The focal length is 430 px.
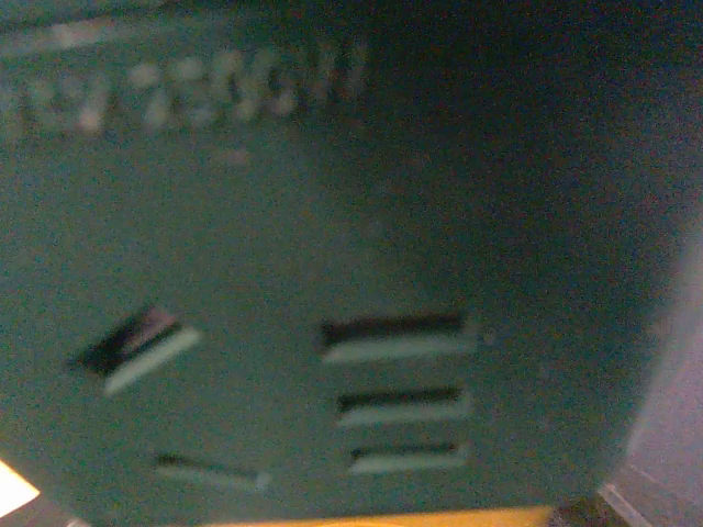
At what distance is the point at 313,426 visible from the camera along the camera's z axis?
57 millimetres

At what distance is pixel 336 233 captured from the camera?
0.042 meters

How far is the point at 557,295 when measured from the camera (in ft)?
0.150

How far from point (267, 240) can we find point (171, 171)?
0.43 inches

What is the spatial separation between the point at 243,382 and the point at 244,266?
0.65 inches

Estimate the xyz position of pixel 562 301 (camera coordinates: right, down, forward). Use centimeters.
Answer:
(2.3, 0.4, 4.6)

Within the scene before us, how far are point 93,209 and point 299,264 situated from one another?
0.021 m

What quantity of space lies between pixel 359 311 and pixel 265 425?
0.022 metres

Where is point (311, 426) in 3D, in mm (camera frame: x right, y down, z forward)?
(-5, 21, 57)

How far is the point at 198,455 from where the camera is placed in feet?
0.197

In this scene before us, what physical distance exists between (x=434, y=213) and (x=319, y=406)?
2.9 cm

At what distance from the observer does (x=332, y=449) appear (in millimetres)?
60

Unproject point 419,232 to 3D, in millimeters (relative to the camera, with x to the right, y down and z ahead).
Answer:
(7, -3, 42)

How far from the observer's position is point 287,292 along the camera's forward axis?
0.148 ft

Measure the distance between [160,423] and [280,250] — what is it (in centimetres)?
3.1

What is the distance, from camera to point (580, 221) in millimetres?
41

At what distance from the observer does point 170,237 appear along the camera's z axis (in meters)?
0.042

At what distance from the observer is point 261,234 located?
0.042m
